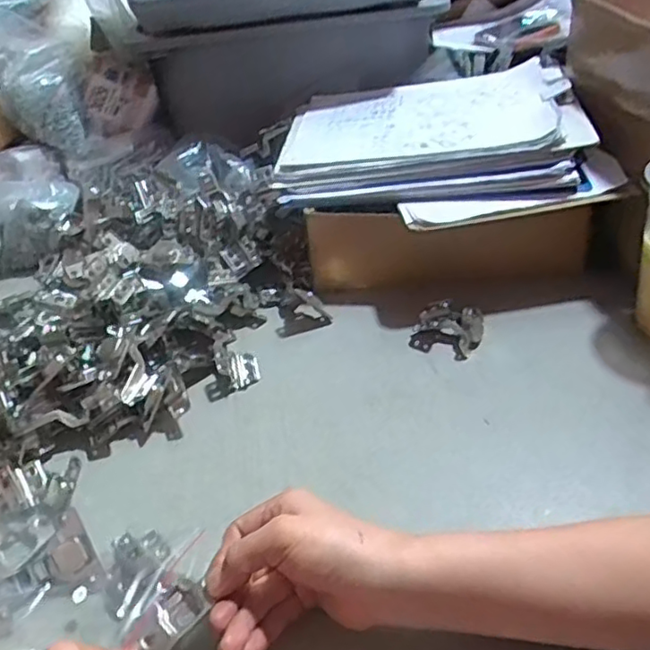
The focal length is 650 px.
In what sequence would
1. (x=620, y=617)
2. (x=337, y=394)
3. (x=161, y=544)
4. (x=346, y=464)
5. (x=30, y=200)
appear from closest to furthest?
(x=620, y=617) → (x=161, y=544) → (x=346, y=464) → (x=337, y=394) → (x=30, y=200)

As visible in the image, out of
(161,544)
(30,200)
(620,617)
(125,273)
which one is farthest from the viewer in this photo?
(30,200)

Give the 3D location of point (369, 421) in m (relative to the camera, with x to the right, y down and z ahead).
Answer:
(0.038, 0.084, 0.564)

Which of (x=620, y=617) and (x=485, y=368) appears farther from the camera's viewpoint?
(x=485, y=368)

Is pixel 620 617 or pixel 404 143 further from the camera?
pixel 404 143

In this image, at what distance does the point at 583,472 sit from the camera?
1.656 ft

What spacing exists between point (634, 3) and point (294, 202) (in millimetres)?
569

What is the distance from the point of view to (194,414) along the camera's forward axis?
1.950ft

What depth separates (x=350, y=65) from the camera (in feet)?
2.824

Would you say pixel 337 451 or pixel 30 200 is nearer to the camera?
pixel 337 451

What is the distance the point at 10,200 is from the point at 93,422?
34.7 cm

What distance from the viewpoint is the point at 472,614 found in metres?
0.373

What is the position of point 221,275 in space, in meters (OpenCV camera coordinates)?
(-0.113, -0.054, 0.709)

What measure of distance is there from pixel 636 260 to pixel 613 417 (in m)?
0.172

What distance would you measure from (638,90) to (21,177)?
2.318ft

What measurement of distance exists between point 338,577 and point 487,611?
0.087 metres

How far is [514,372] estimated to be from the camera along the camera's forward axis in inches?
23.57

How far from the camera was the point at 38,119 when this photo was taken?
32.11 inches

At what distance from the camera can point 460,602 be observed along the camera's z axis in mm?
371

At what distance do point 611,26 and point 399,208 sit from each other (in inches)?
11.61

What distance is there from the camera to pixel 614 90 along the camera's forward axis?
674 millimetres

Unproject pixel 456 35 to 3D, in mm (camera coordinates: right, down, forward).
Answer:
(208, -459, 1028)

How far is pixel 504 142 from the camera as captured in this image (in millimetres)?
643
